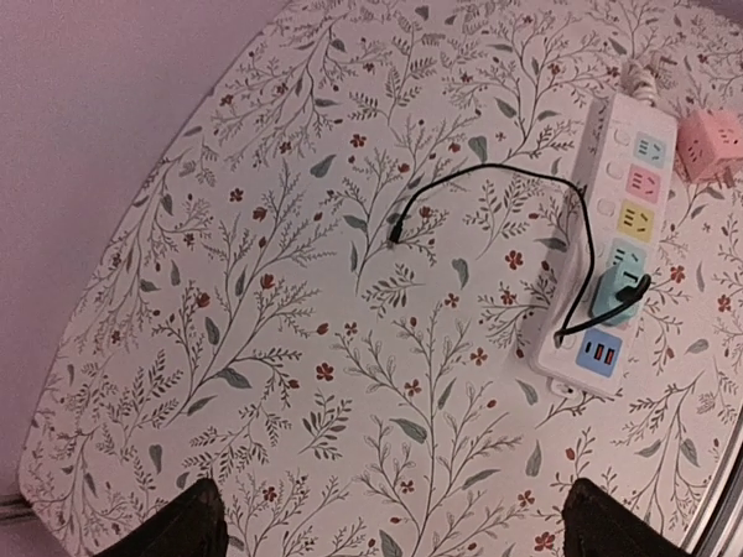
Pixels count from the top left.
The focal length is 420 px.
gripper to the white power strip: go left or go right?
1: left
2: right
Answer: 2
Measure how far the teal plug is from the gripper's fingertips.
1: 54.1 cm
2: 26.1 cm
Answer: 2
Advance the TCP 60 cm along its approach direction: would it remain short of the white power strip?
1: Yes
2: No
Answer: 2
